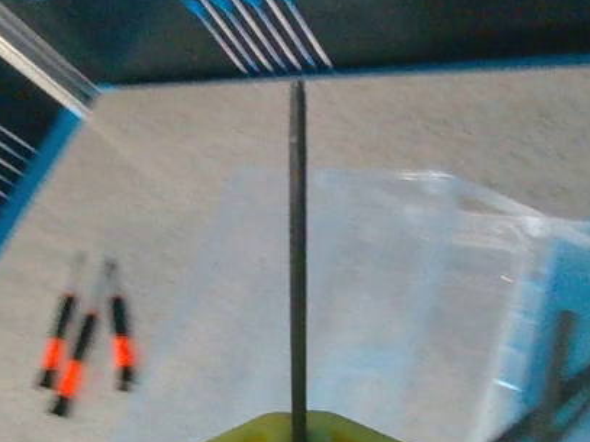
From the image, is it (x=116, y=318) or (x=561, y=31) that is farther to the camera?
(x=116, y=318)

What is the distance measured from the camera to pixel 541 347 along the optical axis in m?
0.232

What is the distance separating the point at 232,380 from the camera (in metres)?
0.400

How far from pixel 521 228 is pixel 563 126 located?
154 mm

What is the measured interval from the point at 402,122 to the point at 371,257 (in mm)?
116

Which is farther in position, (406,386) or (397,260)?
(397,260)

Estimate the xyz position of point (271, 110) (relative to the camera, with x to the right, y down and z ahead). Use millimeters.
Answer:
(-22, -103, 533)

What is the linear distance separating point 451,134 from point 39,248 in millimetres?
464

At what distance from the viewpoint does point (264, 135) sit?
0.520 m

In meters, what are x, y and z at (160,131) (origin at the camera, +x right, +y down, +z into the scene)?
(-0.147, -0.098, 0.619)

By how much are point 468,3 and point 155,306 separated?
0.340m

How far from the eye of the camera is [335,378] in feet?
1.171

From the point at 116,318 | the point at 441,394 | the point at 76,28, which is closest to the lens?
the point at 441,394

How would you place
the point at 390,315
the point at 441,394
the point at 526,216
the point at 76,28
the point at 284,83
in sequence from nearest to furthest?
the point at 526,216
the point at 441,394
the point at 390,315
the point at 284,83
the point at 76,28

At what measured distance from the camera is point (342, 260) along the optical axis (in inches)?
15.83

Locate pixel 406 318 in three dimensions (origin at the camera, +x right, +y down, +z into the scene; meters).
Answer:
(0.069, 0.061, 0.352)

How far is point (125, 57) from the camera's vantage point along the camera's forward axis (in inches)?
26.76

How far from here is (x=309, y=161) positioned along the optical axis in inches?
18.54

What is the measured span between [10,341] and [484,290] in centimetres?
47.3

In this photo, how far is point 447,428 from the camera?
307 mm

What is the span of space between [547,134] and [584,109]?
2.7 cm

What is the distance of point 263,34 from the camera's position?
0.531 metres

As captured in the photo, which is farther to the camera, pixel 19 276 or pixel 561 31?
pixel 19 276
